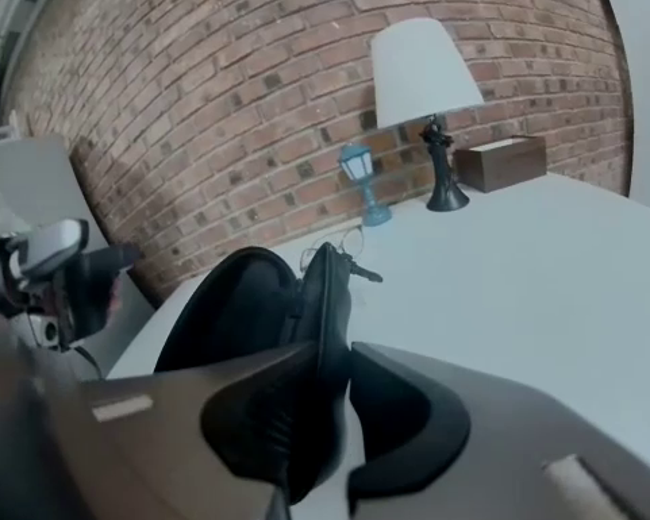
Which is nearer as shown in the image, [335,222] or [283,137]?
[283,137]

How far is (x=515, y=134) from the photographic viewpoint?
37.7 cm

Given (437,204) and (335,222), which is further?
(335,222)

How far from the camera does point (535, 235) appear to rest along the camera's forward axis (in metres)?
0.212

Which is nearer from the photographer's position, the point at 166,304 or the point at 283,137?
the point at 283,137

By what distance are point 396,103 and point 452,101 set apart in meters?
0.091

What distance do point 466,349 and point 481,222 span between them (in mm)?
250

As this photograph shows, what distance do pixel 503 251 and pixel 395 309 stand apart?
17.8 centimetres

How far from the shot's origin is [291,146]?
465 millimetres

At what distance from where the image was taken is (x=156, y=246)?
649 millimetres

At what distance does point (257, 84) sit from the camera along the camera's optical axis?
1.267 ft

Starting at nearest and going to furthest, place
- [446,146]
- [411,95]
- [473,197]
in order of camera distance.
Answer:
[411,95], [446,146], [473,197]

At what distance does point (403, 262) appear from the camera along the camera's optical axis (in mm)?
309

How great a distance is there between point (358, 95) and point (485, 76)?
362 mm

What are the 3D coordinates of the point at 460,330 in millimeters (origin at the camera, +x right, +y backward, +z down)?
(136, -179, 75)

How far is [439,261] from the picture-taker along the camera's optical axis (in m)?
0.273

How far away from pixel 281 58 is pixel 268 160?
25.6cm

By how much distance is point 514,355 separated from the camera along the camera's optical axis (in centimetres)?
13.0

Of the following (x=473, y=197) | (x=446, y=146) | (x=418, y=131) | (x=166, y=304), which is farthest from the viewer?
(x=166, y=304)

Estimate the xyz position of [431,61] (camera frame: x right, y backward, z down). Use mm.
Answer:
(162, -208, -311)

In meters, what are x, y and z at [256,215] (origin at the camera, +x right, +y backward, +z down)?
(-0.200, -0.568, -0.126)

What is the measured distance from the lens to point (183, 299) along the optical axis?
57.5 cm

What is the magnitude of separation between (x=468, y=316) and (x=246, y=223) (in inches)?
22.78
